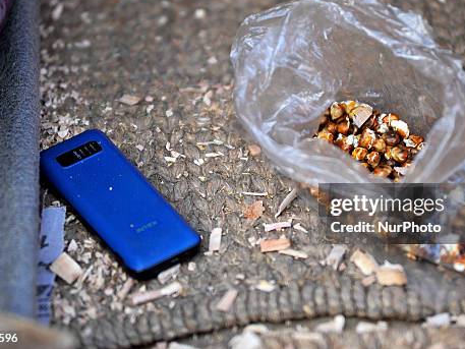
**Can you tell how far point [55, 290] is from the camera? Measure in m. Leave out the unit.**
0.732

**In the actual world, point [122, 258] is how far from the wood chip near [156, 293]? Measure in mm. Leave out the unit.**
28

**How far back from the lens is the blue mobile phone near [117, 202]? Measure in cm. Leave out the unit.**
75.7

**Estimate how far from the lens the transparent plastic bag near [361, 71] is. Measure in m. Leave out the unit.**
0.814

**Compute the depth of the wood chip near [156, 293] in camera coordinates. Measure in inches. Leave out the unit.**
28.7

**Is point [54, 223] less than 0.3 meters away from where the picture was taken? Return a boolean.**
False

